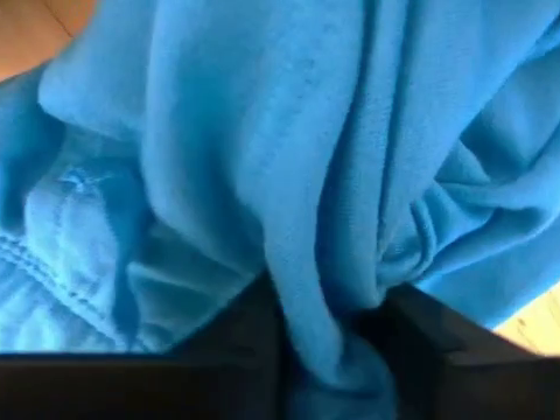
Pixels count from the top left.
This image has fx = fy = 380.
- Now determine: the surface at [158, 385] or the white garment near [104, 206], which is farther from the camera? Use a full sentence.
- I don't see any white garment in this image.
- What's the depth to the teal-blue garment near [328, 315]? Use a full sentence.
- The camera is separated from the teal-blue garment near [328, 315] by 0.079 m.
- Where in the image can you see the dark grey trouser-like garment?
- I can't see the dark grey trouser-like garment here.
